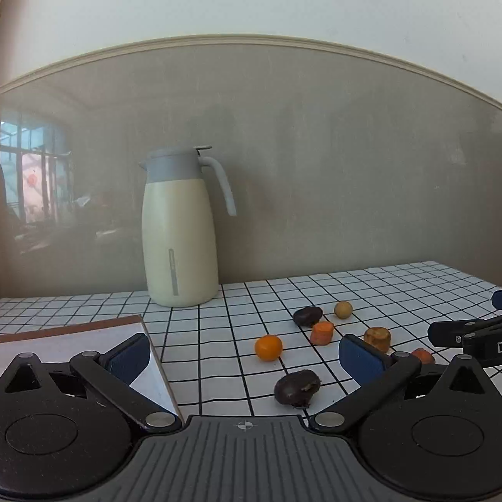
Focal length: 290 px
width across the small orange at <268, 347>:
0.032 metres
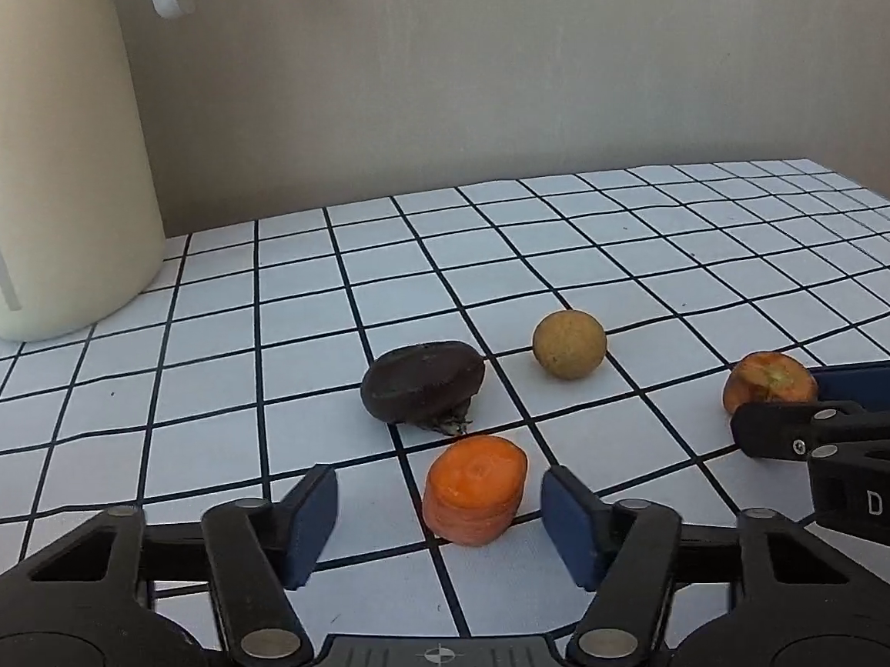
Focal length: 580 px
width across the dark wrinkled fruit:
0.038 metres
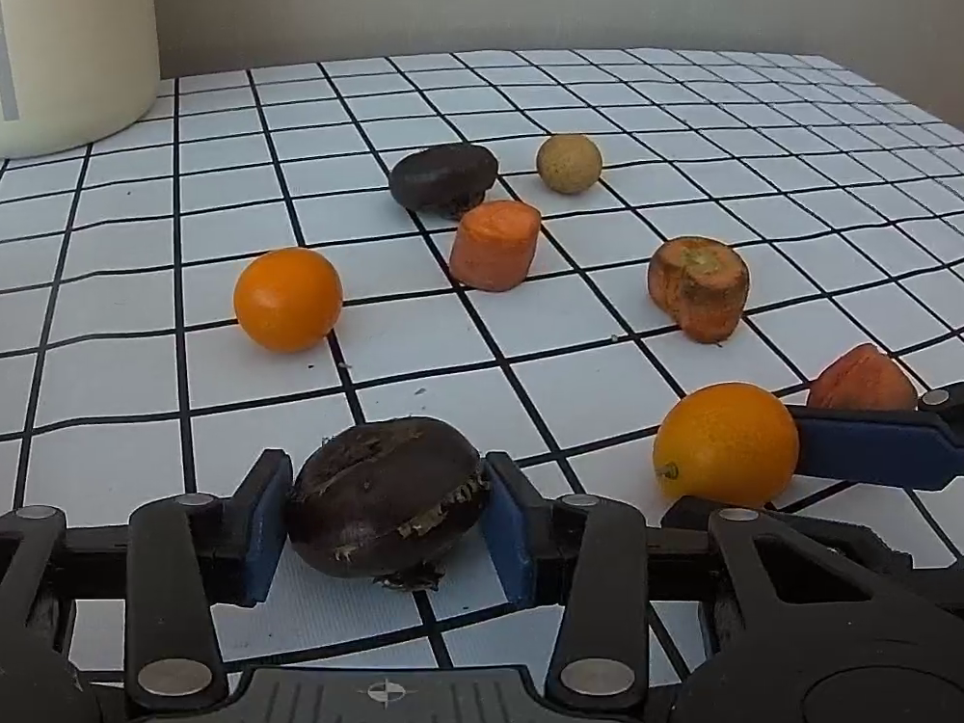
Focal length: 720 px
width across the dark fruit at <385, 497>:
0.036 metres
